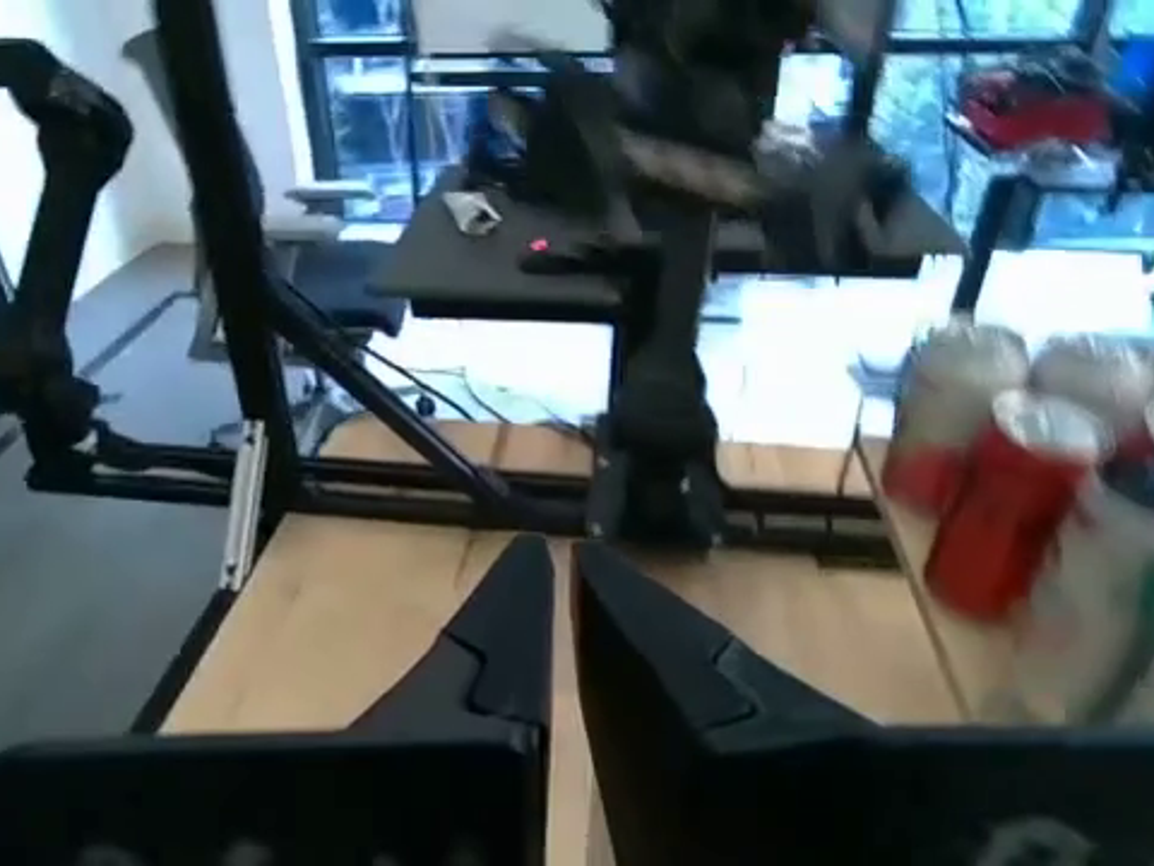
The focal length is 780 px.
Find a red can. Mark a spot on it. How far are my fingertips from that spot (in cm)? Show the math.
Where the fingertips would meet: pixel (579, 566), depth ≈ 10.9 cm
Red can: pixel (1047, 441), depth ≈ 38.9 cm
Ahead = object depth - fingertip depth = 38.9 - 10.9 = 28.0 cm
Right of the fingertips ≈ 26.3 cm
Down from the fingertips ≈ -1.5 cm
Total distance = √(ahead² + right² + down²) = √(28.0² + 26.3² + (-1.5)²) = 38.4 cm
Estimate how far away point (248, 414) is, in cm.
71.8
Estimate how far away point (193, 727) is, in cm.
57.1
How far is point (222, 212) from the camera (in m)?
0.605
